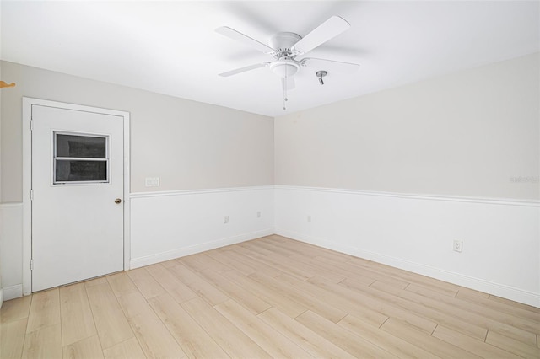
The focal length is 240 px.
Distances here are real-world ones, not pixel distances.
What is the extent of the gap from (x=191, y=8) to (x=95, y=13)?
2.28 ft

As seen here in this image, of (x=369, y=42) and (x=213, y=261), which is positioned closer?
(x=369, y=42)

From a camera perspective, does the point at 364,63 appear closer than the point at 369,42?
No

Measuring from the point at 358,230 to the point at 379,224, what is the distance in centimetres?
35

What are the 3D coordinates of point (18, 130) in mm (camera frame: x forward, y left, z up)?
(2525, 2607, 511)

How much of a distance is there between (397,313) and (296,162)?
116 inches

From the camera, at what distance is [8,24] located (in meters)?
1.89

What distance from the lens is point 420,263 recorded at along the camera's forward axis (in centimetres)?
309

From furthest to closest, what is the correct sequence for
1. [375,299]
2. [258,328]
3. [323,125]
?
1. [323,125]
2. [375,299]
3. [258,328]

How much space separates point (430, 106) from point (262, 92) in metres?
2.15

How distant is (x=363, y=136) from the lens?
12.0ft

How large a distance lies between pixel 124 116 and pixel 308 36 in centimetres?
265

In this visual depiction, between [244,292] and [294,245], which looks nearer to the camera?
[244,292]

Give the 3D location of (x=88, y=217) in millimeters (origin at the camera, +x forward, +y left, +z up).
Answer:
(2953, 2201, -465)

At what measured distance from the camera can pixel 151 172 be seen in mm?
3441

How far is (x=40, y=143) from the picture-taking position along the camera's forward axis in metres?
2.65

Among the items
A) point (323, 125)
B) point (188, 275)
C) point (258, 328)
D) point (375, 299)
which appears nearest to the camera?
point (258, 328)

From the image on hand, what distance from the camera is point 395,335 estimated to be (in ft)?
6.39

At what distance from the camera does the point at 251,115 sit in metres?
4.66

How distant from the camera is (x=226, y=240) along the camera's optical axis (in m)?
4.27

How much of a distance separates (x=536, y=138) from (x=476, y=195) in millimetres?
720

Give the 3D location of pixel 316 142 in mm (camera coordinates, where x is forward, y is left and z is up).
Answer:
(4281, -822, 644)

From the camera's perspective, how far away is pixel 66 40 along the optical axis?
2.11 m
